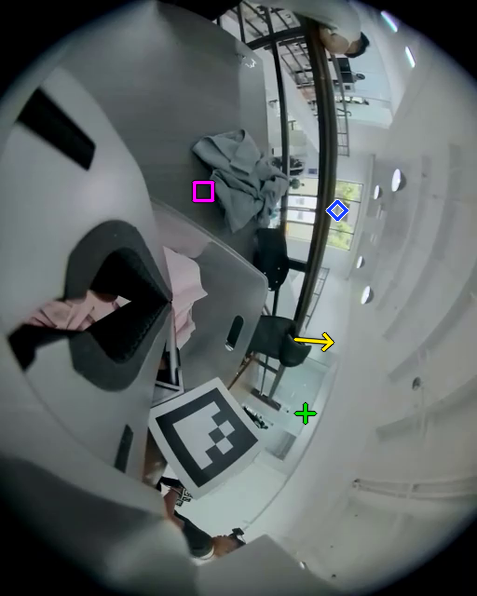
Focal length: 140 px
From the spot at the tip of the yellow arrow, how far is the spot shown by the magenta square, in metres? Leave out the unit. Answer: 4.22
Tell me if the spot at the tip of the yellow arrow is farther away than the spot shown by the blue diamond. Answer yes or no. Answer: No.
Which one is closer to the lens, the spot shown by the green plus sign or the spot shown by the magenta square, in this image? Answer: spot shown by the magenta square
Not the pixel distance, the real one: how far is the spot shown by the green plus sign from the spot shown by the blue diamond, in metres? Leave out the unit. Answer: 6.81
